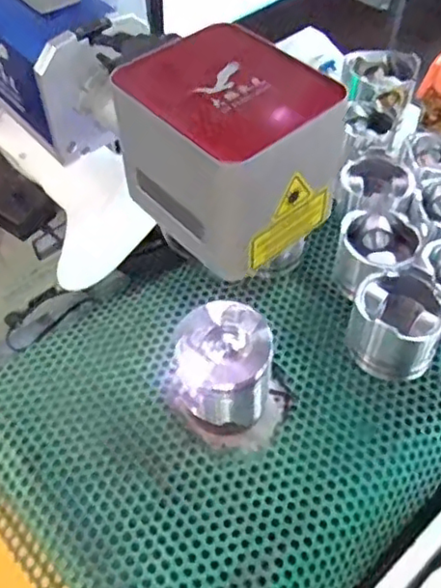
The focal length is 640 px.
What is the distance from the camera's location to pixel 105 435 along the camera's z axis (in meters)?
0.672

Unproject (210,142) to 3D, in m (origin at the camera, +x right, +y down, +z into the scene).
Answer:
(-0.005, -0.081, 0.332)

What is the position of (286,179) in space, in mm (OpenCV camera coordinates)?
(38, -67, 366)

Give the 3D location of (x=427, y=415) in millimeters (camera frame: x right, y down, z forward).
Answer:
(215, 123, 694)

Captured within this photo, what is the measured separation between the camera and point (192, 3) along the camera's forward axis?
1536mm

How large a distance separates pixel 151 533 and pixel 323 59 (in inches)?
32.43

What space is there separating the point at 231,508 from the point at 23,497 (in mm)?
198

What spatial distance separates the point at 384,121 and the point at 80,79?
22.60 inches

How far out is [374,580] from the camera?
65.9 centimetres

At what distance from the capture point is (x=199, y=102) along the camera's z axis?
357mm

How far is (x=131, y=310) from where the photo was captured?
2.533 ft

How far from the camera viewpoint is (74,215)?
0.626 m

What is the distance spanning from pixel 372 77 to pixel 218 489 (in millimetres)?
675

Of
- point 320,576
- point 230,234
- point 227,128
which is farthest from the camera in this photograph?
point 320,576

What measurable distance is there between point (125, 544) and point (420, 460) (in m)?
0.299

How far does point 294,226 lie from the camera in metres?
0.405

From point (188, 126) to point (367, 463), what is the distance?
1.425 feet

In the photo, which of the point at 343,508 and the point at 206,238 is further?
the point at 343,508

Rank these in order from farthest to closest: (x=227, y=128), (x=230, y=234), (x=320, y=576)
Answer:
(x=320, y=576), (x=230, y=234), (x=227, y=128)

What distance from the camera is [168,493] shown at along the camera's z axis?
2.095 ft

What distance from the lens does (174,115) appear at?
1.138 ft

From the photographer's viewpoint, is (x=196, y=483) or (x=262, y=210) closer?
(x=262, y=210)

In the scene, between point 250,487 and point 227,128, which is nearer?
point 227,128
